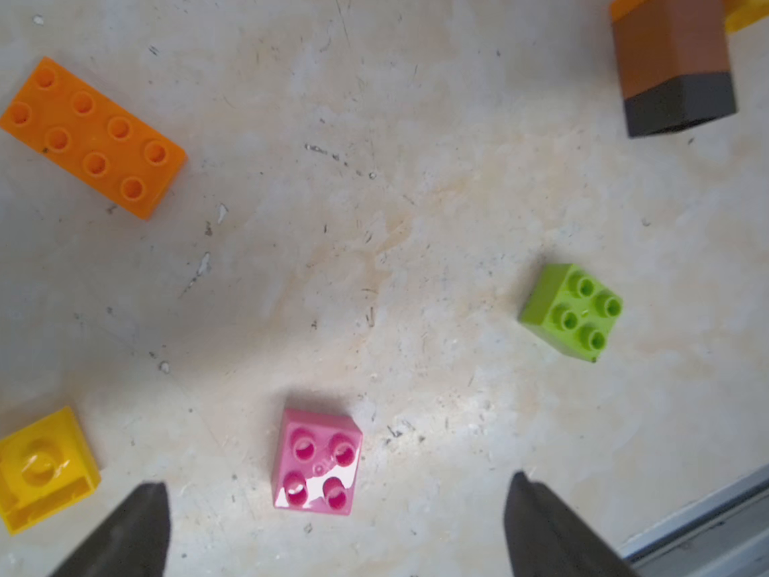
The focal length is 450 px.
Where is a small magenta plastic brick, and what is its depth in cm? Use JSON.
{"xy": [318, 456], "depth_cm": 17.6}
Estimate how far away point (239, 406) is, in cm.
18.9
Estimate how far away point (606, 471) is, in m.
0.219
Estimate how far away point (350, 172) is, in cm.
20.1
